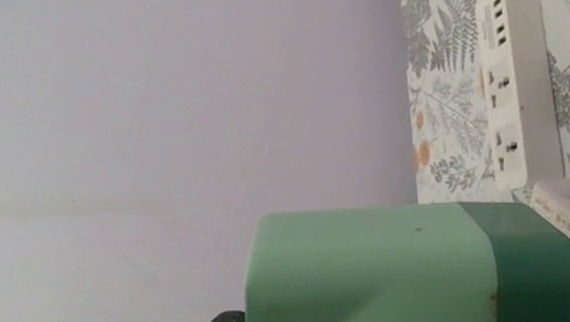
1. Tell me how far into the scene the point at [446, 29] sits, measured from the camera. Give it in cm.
It's about 61.2 cm away.
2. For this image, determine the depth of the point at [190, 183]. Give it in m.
Somewhere near 0.732 m.
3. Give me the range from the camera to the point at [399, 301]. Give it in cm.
Somewhere near 8.1 cm.
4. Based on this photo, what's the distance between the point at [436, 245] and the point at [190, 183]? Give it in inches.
Best guess: 26.0 in.
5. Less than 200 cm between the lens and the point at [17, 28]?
yes
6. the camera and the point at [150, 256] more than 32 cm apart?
yes
